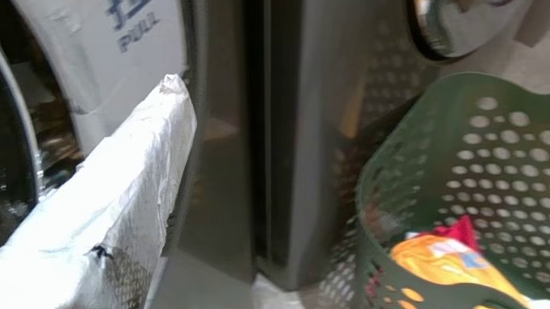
- depth to point (441, 62): 50.5 centimetres
- point (423, 45)–the PULL tag at (122, 10) distance: 30.2 centimetres
- distance camera to point (381, 132): 49.3 centimetres
